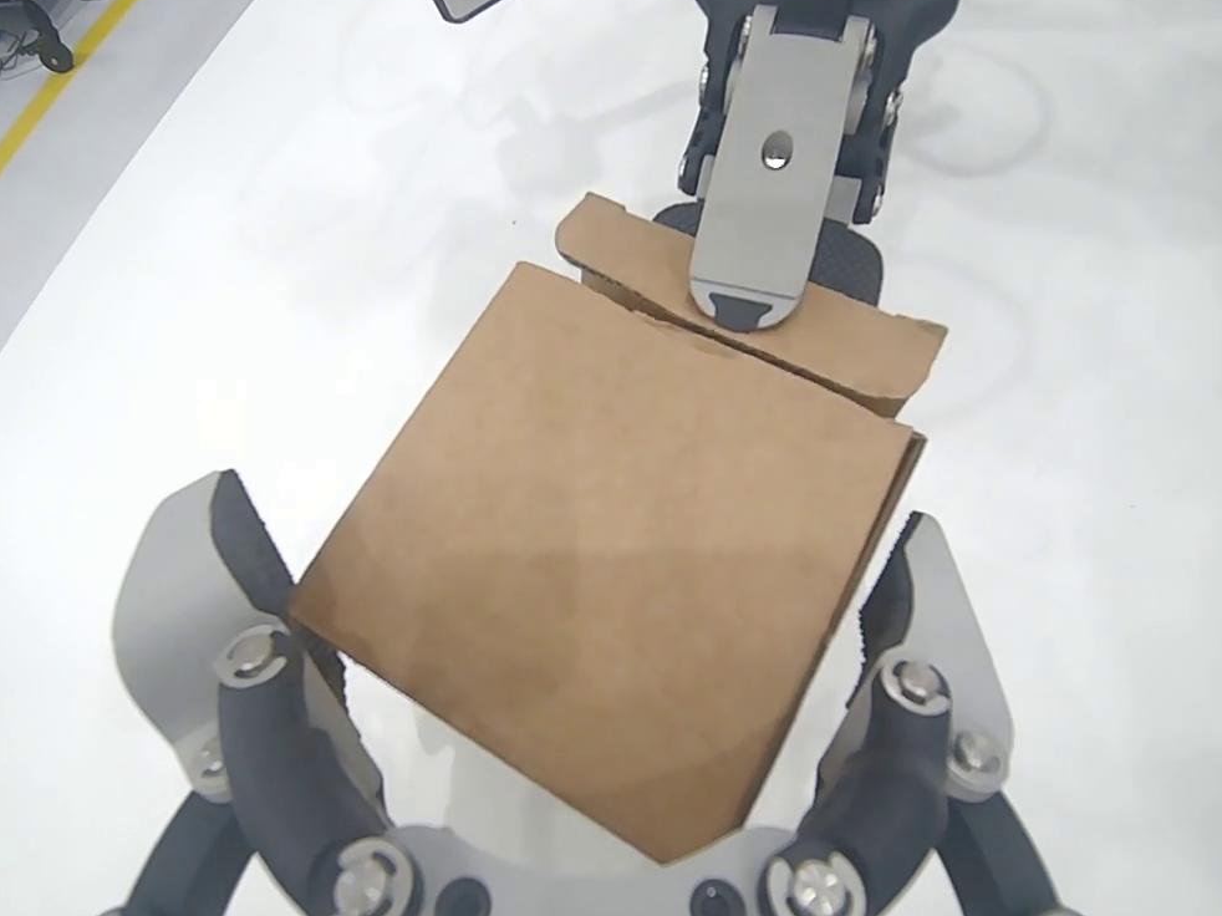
1. For a two-finger grasp, how wide is the cardboard at (x=610, y=545)? Answer in cm. Tell me briefly.
To fit around the cardboard at (x=610, y=545), the fingers should spread 7.9 cm.
